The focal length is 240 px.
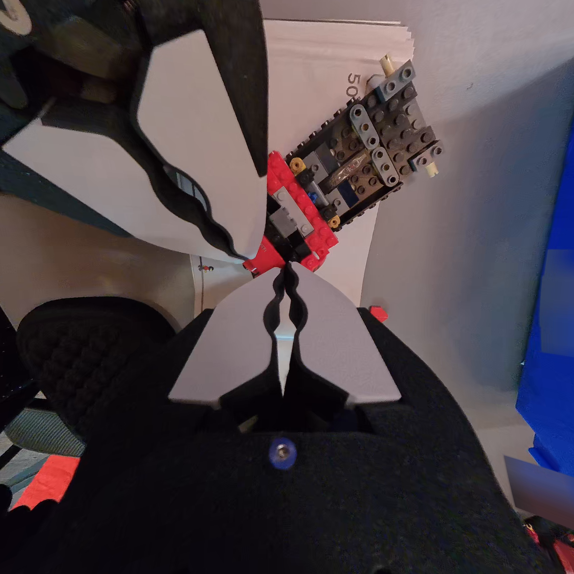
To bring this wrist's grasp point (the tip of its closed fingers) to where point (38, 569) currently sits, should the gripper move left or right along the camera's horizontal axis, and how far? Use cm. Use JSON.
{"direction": "left", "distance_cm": 3.9}

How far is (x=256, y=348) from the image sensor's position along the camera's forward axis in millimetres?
78

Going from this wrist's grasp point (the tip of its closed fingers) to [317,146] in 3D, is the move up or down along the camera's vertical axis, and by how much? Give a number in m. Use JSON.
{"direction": "up", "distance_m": 0.071}

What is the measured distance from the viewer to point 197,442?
0.051 m

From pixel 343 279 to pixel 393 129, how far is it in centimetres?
9.6

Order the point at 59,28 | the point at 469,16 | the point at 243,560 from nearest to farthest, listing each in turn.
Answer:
the point at 243,560
the point at 59,28
the point at 469,16

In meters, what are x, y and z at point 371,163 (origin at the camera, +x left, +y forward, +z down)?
(-0.051, 0.146, -0.075)

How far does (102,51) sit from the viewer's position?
68 mm

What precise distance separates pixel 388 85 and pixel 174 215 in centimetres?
11.8

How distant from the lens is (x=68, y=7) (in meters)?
0.046

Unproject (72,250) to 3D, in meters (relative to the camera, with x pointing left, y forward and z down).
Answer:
(0.155, 0.174, -0.027)

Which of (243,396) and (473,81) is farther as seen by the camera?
(473,81)

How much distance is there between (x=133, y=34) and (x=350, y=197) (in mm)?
122

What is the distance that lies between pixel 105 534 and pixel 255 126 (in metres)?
0.098

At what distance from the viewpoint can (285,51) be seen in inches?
4.96

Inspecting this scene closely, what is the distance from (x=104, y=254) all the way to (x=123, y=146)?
0.448ft

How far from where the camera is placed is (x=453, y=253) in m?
0.172

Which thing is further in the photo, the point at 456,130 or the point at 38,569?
the point at 456,130

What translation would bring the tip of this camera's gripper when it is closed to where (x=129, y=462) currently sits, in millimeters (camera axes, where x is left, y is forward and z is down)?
(33, -92, 47)

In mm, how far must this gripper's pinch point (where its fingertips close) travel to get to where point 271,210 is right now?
37

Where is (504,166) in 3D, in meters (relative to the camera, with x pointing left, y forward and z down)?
(-0.134, 0.148, -0.074)

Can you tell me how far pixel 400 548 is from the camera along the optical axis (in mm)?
38

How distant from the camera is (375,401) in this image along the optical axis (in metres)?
0.063

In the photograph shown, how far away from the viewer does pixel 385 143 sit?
5.33 inches

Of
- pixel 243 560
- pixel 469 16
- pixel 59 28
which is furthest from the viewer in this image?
pixel 469 16

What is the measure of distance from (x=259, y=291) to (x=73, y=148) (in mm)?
73

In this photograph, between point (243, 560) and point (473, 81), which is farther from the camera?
point (473, 81)
